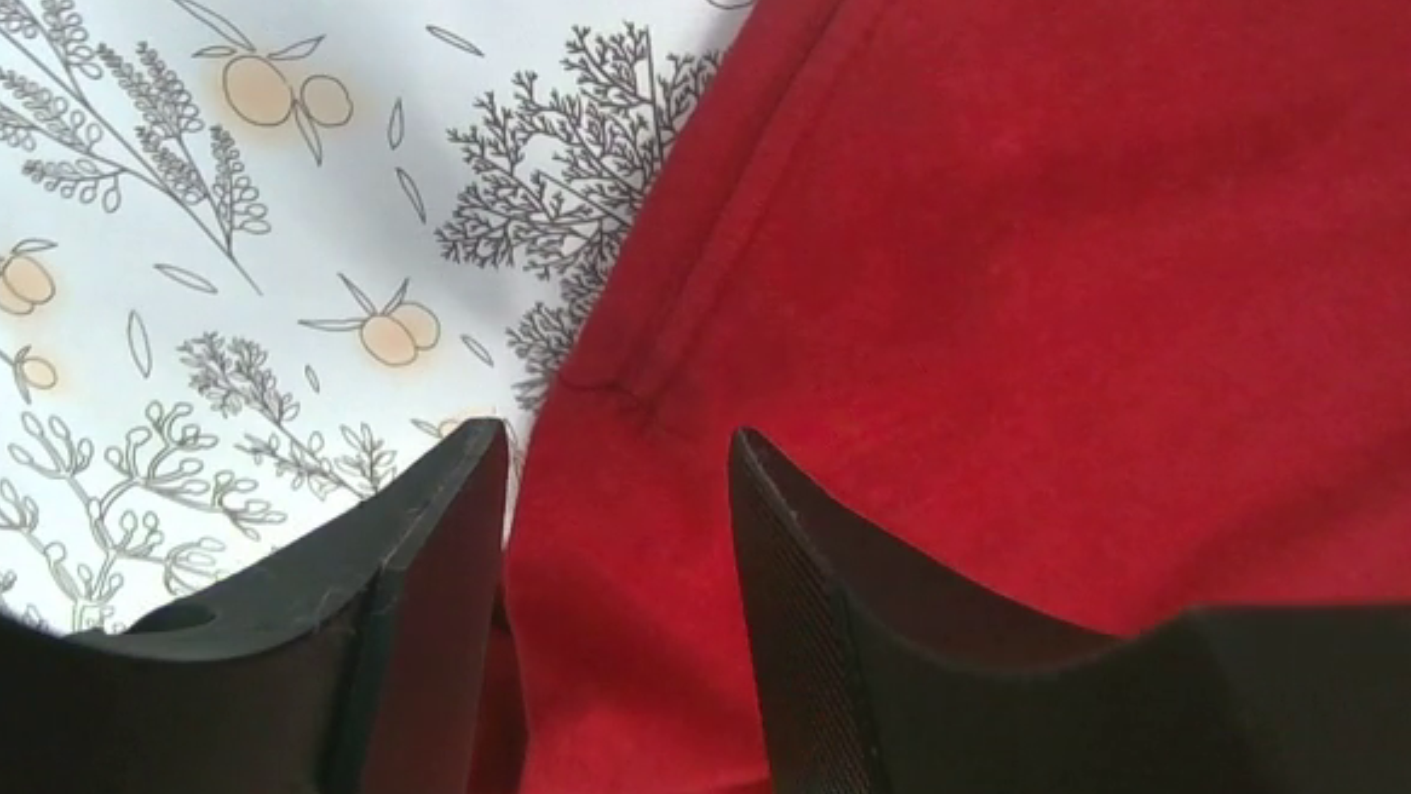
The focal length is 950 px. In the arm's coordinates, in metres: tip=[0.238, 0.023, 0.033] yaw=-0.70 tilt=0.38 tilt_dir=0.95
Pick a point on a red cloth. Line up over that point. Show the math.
Red cloth: pixel (1027, 221)
Going straight down, the gripper lands at: (613, 380)
Gap right in the picture ≈ 0.064 m
Gap up in the picture ≈ 0.032 m
Picture right, in the arm's axes = (cos(yaw), sin(yaw)) = (cos(-0.70), sin(-0.70)) = (0.765, -0.644)
Picture up, in the arm's axes = (-sin(yaw), cos(yaw)) = (0.644, 0.765)
Move = gap right · picture right + gap up · picture up = 0.064 · (0.765, -0.644) + 0.032 · (0.644, 0.765) = (0.070, -0.017) m
Target = tip + move = (0.238, 0.023) + (0.070, -0.017) = (0.308, 0.006) m
Length of the move = √(0.070² + (-0.017)²) = 0.072 m
Lined up before the move (within 0.02 m)? 0.072 ≥ 0.02, so no
